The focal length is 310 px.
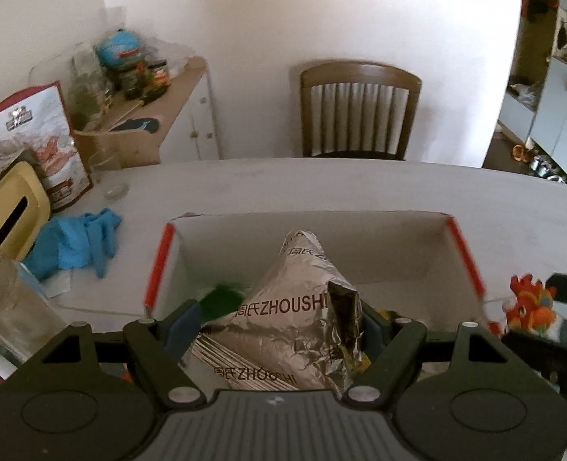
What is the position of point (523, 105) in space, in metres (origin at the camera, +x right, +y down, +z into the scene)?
(2.124, -1.095, 1.906)

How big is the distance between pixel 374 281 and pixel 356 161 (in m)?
0.259

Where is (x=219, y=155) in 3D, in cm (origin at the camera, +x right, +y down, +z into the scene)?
(-26.1, -30.7, 121.0)

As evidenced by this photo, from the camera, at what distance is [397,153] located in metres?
1.138

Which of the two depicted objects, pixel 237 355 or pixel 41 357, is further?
pixel 237 355

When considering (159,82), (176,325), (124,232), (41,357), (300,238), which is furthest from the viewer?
(159,82)

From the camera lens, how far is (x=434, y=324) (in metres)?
0.292

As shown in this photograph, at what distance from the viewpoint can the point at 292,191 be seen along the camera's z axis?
1.537 feet

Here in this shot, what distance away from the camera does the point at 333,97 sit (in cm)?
100.7

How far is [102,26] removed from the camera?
29.40 inches

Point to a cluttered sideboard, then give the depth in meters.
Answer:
[147,97], 0.702 meters

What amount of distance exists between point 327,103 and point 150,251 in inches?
34.12

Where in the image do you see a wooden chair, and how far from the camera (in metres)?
(359,109), 1.046 metres

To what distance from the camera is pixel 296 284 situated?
0.131m

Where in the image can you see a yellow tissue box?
[9, 212]

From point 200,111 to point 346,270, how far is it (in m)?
0.759

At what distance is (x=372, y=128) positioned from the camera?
3.595 feet

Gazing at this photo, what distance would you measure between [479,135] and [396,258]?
1280mm

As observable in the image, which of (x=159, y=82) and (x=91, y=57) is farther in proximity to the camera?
(x=159, y=82)

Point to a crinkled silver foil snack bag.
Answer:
(282, 326)

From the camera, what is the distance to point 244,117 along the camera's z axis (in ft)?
3.668

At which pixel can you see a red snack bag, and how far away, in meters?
(38, 138), 0.362 meters
